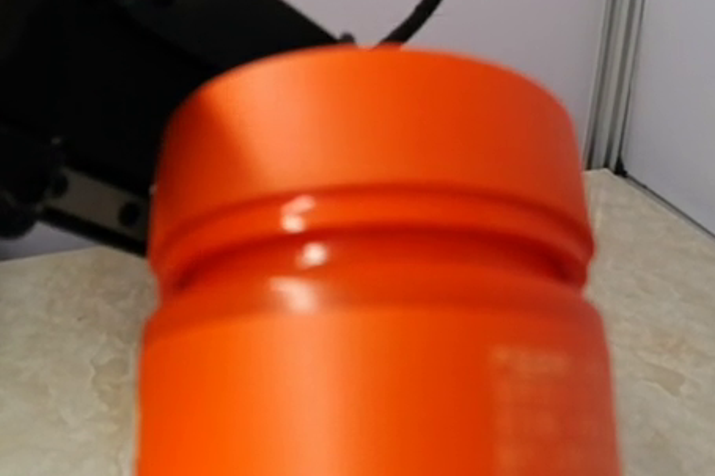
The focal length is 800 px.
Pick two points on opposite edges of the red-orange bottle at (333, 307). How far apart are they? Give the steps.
Actual size ≈ 4.1 cm
Edges: (161, 307), (591, 307)
Size in the image = 591 - 161 = 430 px
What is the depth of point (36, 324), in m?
0.599
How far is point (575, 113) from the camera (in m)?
0.937
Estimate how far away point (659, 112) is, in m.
0.876
